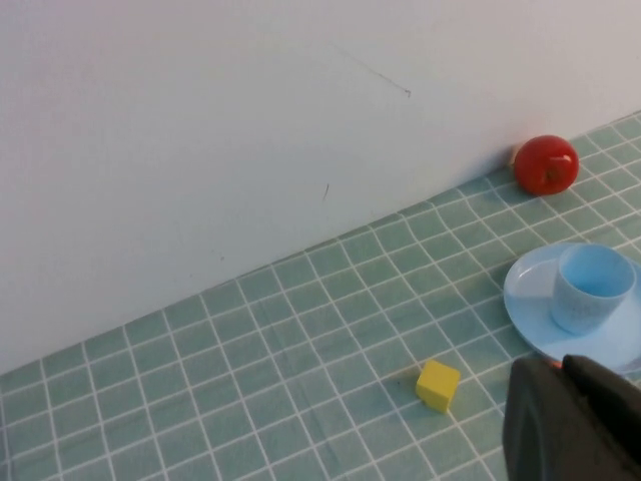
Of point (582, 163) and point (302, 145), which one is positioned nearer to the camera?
point (302, 145)

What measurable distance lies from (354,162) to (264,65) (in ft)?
0.63

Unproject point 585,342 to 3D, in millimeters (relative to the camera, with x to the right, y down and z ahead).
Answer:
(297, 108, 696)

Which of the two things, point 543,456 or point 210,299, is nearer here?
point 543,456

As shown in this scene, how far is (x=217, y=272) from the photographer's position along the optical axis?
0.77 meters

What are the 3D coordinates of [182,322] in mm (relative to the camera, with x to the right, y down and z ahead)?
(-176, 95, 768)

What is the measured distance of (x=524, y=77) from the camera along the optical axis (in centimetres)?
77.4

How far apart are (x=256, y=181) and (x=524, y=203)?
402 millimetres

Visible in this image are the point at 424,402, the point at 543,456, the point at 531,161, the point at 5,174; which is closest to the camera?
the point at 543,456

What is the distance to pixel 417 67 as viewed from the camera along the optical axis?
67.9 cm

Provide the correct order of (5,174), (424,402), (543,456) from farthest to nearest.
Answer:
(424,402), (5,174), (543,456)

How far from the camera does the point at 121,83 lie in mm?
534

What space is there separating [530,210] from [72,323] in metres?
0.61

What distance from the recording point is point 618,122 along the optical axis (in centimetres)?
97.5

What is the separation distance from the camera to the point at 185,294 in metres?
0.77

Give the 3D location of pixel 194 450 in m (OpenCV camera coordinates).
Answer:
(-0.136, 0.217, 0.653)

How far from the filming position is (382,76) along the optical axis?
665 mm

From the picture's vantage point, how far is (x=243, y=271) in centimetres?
78.8

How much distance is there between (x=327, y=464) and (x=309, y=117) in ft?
1.20

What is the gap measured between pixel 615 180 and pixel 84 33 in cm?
73.3

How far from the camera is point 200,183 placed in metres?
0.65

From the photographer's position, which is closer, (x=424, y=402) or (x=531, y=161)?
(x=424, y=402)

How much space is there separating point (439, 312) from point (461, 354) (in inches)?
2.50
